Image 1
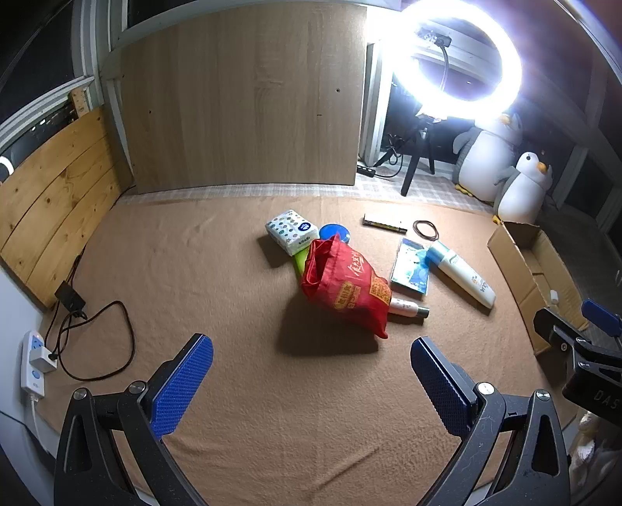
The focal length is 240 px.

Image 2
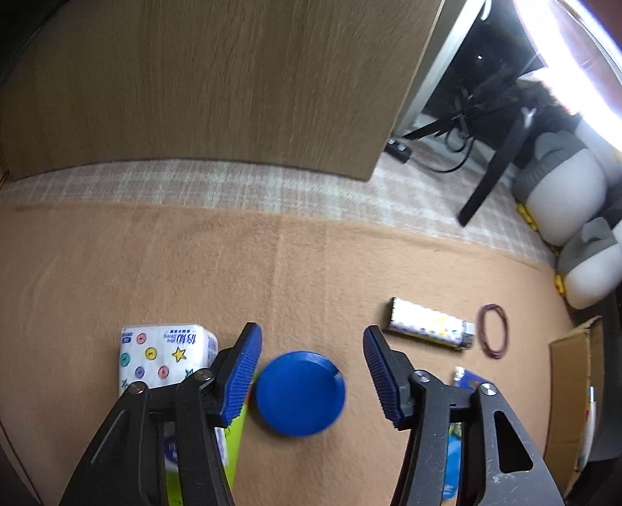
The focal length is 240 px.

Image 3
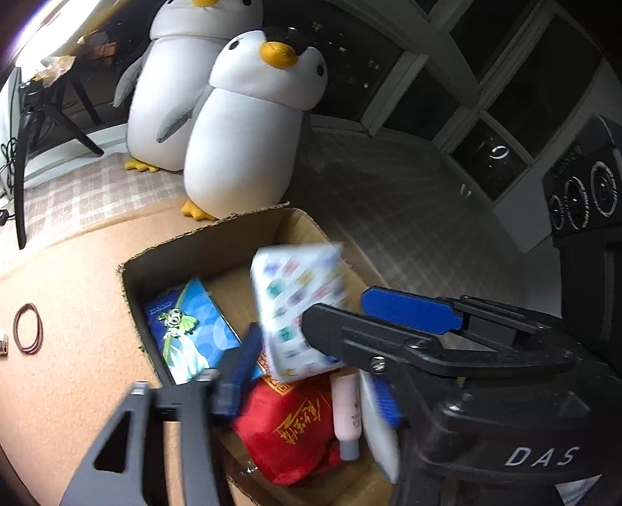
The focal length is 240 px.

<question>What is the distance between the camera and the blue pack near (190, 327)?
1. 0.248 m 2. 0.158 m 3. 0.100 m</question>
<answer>2</answer>
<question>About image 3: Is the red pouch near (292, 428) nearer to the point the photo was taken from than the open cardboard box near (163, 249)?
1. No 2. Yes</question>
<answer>2</answer>
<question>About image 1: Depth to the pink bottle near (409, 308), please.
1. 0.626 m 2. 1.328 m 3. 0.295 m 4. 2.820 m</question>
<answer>3</answer>
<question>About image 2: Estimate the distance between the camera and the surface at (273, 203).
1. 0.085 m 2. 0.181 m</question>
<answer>2</answer>
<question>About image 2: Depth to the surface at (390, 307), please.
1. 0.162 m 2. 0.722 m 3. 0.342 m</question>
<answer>1</answer>
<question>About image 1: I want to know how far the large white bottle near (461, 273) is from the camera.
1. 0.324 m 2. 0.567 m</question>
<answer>1</answer>
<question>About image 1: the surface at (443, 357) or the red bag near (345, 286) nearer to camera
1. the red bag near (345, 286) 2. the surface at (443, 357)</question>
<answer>2</answer>
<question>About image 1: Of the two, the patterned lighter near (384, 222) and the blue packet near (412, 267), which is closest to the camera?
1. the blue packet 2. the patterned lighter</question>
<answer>1</answer>
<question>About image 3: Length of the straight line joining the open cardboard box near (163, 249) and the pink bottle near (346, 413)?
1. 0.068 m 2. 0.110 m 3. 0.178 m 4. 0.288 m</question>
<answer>3</answer>
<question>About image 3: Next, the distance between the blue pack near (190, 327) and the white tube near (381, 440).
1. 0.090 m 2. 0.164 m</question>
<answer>2</answer>
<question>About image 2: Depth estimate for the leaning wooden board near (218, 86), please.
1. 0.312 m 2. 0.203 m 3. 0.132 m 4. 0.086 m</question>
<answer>3</answer>
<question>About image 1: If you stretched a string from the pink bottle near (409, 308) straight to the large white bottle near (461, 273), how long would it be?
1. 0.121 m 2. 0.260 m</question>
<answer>1</answer>
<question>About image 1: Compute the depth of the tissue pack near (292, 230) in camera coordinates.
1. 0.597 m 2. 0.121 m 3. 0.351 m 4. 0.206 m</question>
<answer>3</answer>
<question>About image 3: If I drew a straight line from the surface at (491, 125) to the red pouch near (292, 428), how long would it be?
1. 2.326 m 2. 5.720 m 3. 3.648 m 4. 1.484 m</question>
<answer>4</answer>
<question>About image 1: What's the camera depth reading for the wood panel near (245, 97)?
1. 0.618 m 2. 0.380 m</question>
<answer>2</answer>
